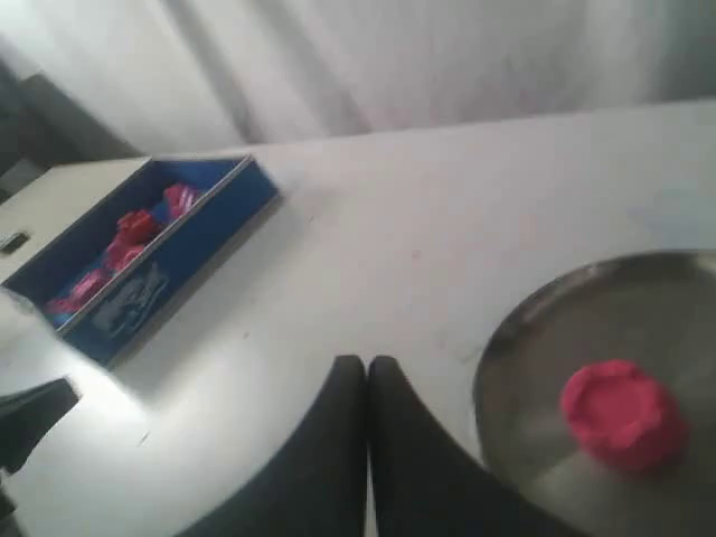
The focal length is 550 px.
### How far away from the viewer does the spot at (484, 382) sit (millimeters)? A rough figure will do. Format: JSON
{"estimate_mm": 443}

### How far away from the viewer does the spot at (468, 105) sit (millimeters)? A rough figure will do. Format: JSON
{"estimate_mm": 888}

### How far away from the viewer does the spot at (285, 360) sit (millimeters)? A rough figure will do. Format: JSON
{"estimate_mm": 595}

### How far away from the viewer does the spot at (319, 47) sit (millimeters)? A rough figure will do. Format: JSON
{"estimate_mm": 969}

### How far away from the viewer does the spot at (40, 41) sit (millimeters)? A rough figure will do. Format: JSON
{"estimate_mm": 1537}

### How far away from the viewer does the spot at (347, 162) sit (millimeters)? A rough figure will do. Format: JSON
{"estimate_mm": 903}

